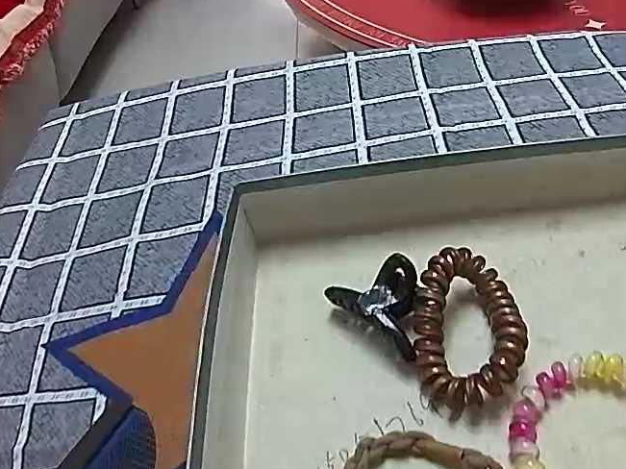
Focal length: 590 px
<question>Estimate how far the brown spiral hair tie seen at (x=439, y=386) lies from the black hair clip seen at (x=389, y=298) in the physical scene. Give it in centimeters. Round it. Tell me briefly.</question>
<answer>4 cm</answer>
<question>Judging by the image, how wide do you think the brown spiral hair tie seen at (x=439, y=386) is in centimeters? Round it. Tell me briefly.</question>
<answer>I'd put it at 4 cm.</answer>
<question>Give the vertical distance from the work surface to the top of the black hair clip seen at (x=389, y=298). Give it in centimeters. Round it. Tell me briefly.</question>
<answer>Its top is 3 cm up.</answer>
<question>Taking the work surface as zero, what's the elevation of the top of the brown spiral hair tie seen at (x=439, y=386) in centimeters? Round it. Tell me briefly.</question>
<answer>It reaches 3 cm.</answer>
